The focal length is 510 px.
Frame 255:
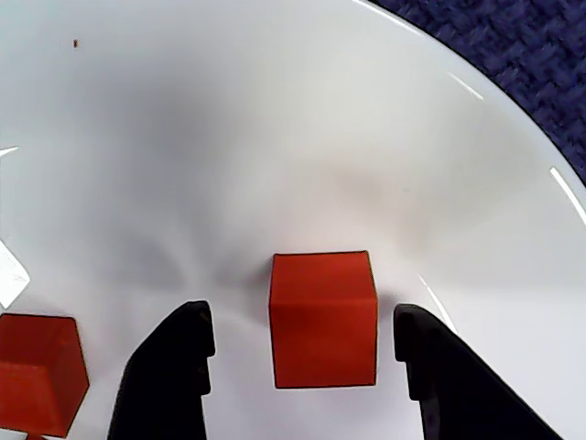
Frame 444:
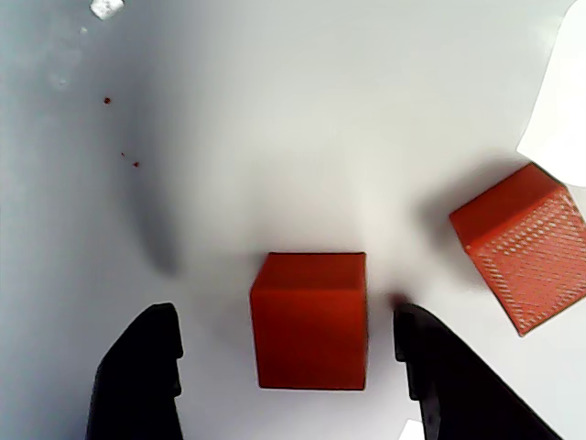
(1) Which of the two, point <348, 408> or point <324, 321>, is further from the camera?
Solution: point <348, 408>
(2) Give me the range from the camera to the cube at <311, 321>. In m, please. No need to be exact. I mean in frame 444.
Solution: ~0.09 m
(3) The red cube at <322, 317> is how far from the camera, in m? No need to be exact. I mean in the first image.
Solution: ~0.09 m
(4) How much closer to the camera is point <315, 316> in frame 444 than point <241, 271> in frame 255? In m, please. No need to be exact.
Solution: 0.03 m
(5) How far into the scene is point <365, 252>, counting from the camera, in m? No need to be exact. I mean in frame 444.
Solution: ~0.11 m
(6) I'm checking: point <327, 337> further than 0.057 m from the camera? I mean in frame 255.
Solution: yes
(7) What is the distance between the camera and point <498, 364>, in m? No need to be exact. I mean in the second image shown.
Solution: ~0.11 m
